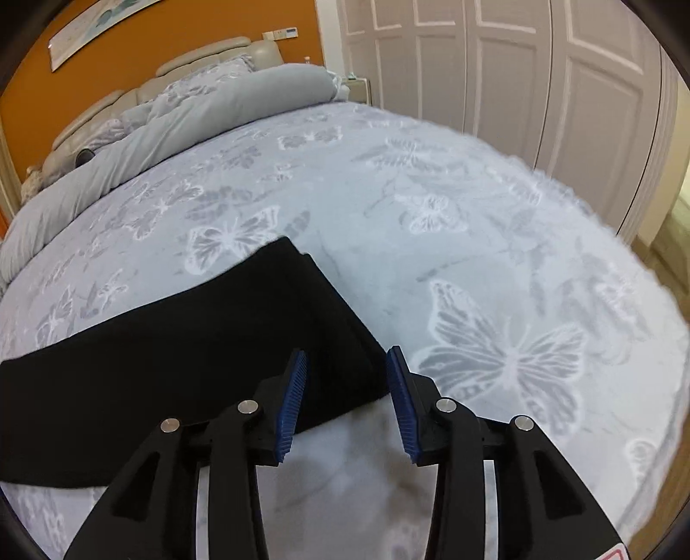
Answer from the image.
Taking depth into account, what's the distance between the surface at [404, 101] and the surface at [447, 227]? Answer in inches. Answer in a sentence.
A straight line from the surface at [404, 101] to the surface at [447, 227] would be 58.8 inches long.
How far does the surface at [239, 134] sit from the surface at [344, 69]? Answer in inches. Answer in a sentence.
distance from the surface at [344, 69] to the surface at [239, 134] is roughly 66.3 inches
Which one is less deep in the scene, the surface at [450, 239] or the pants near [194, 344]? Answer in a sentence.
Of the surface at [450, 239] and the pants near [194, 344], the shallower in depth is the pants near [194, 344].
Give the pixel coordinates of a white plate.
I'd need a view that shows the white plate, and this one doesn't.
